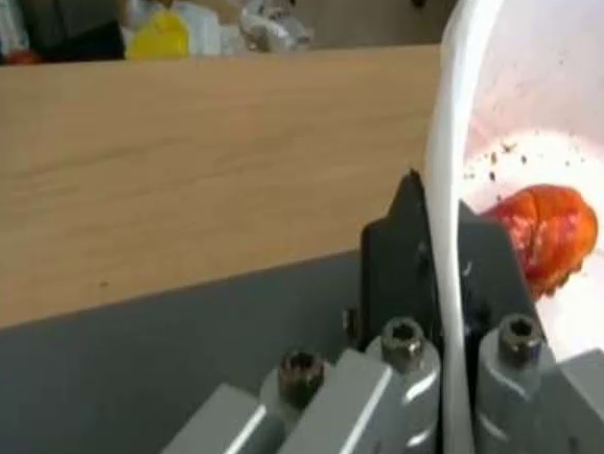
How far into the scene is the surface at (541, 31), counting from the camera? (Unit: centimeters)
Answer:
Around 18.5 cm.
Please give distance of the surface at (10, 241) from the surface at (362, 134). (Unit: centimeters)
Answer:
I get 38.2 cm.
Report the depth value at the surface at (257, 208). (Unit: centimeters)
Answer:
The surface at (257, 208) sits about 56.9 cm away.
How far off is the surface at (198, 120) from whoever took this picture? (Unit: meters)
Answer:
It's about 0.613 m away.
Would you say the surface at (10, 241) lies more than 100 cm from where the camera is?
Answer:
No
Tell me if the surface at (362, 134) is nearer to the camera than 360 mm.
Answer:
No
